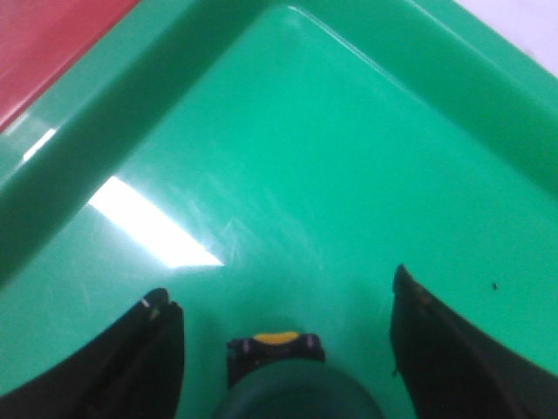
[request] Tell me if the point at 271,231 is beyond 7 centimeters from the camera. (yes/no)
[reply] yes
[request] Range to the point at 252,288?
[reply] roughly 16.6 centimeters
[request] Estimate the real-world distance between the point at 496,68 and the point at 232,188.
[reply] roughly 11.2 centimeters
[request] Measure the point at 464,76 to the point at 370,267, straight line.
[reply] roughly 8.6 centimeters
[request] what is distance of the point at 255,308 to the camera
[reply] roughly 16.5 centimeters
